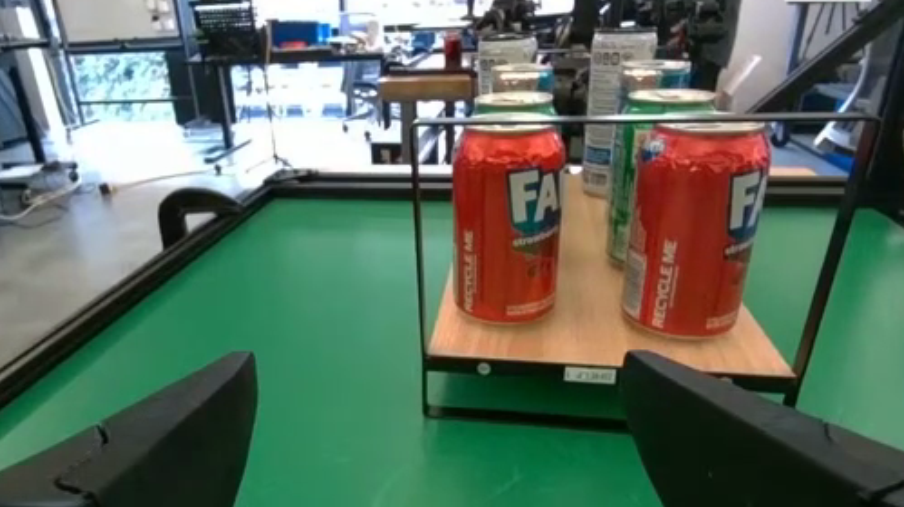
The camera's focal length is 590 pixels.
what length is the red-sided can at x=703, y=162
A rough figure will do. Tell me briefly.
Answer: Probably 12 centimetres.
